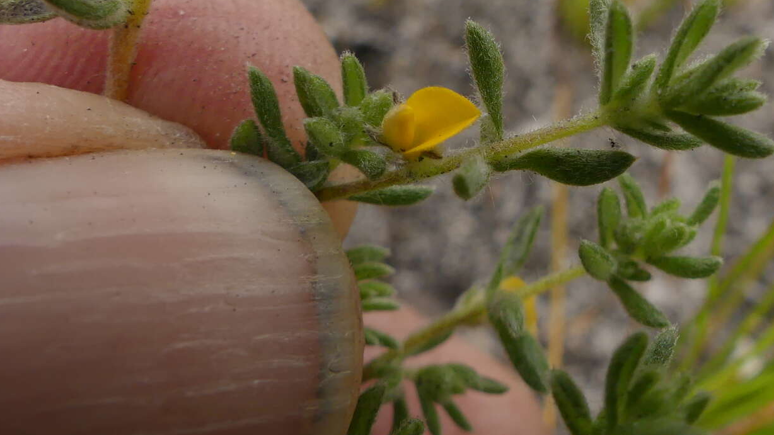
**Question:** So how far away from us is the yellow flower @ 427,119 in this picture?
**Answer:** about 53 millimetres

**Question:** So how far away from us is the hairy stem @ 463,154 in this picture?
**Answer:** about 52 millimetres

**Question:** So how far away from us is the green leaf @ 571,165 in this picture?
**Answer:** about 52 millimetres

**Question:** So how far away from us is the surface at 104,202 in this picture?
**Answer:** about 50 millimetres

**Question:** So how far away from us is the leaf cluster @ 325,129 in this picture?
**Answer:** about 53 millimetres

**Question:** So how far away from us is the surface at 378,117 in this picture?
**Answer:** about 54 millimetres

